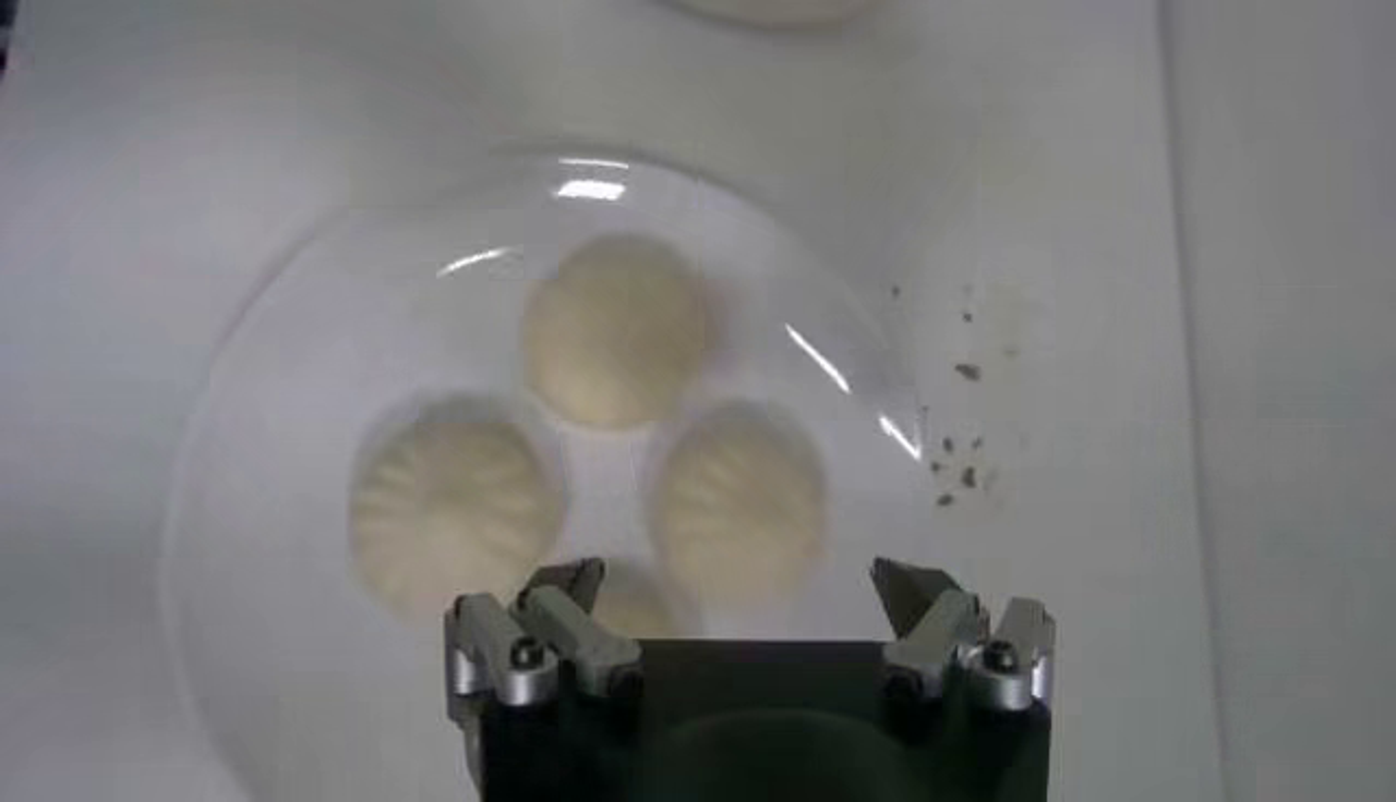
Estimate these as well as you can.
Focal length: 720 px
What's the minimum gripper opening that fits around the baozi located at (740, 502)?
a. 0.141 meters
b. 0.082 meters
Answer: b.
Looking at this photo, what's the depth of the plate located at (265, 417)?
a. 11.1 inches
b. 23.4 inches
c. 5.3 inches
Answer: a.
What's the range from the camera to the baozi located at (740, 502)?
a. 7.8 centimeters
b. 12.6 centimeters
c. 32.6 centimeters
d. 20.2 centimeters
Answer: c.
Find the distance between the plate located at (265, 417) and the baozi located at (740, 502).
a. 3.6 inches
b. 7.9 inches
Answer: b.
